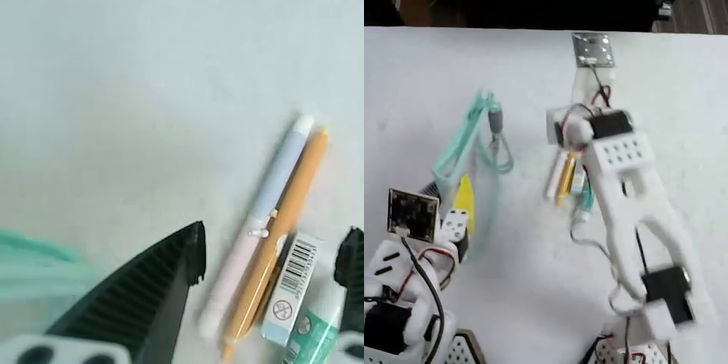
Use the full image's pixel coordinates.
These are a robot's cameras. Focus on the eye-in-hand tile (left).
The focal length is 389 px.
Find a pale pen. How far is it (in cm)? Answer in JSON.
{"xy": [267, 197], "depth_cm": 23.8}
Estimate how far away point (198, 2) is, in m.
0.274
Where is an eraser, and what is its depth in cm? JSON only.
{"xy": [289, 287], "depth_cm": 21.7}
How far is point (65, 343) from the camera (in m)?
0.077
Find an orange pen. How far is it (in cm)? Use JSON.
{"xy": [289, 213], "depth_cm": 23.0}
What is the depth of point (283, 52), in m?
0.258
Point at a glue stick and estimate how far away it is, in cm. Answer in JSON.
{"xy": [311, 339], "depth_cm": 21.0}
